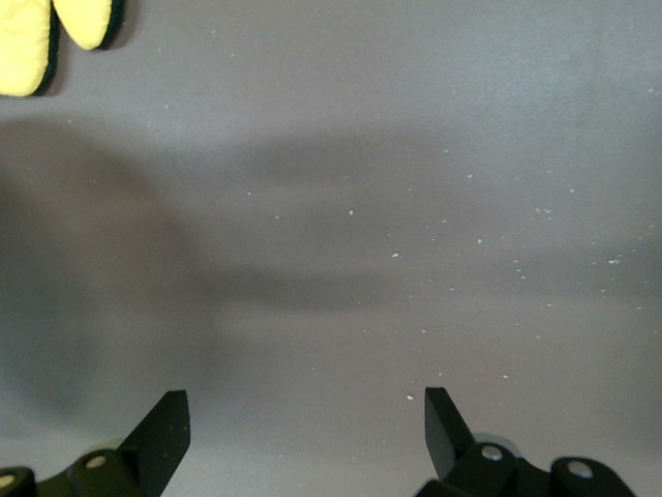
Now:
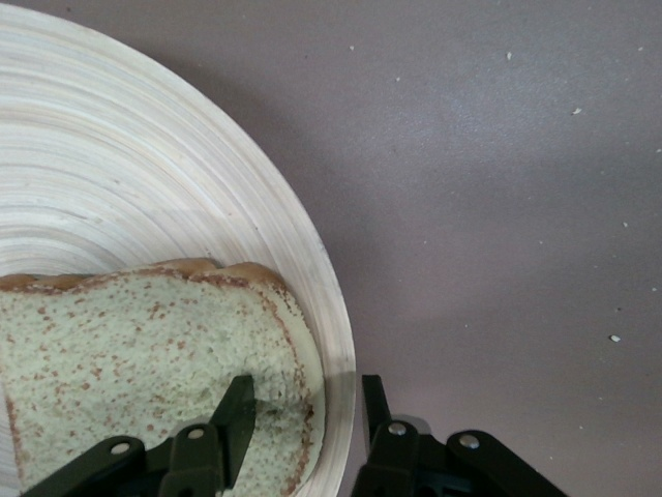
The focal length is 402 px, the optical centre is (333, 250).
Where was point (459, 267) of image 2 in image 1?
[309, 333]
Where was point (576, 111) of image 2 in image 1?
[393, 253]
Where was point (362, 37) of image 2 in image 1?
[255, 187]
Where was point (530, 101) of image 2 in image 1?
[361, 242]
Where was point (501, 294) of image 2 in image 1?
[335, 354]
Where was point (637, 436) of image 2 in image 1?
[418, 453]
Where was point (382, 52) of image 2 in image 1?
[267, 198]
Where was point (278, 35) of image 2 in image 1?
[205, 179]
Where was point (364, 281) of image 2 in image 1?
[252, 329]
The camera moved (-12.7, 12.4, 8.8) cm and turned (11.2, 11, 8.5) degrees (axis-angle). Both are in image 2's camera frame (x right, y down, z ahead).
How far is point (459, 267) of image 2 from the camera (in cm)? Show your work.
In image 1: (309, 333)
Lens distortion: small
Without the rotation = (309, 333) rotated by (-11.2, -11, -8.5) degrees = (246, 432)
Parallax in x = 246 - 459 = -213 px
Pixels from centre = 246 - 333 = -87 px
Depth = (focal length · move right - pixels from centre · move ahead) / parallax = (402 · (-12.7) - (-87) · 8.8) / (-213) = (-5105.4 - (-765.6)) / (-213) = -4339.8 / (-213) = 20.4 cm
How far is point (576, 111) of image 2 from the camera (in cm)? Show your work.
In image 1: (393, 253)
Lens distortion: small
Without the rotation = (393, 253) rotated by (-11.2, -11, -8.5) degrees = (321, 329)
Parallax in x = 321 - 576 = -255 px
Pixels from centre = 321 - 333 = -12 px
Depth = (focal length · move right - pixels from centre · move ahead) / parallax = (402 · (-12.7) - (-12) · 8.8) / (-255) = (-5105.4 - (-105.6)) / (-255) = -4999.8 / (-255) = 19.6 cm
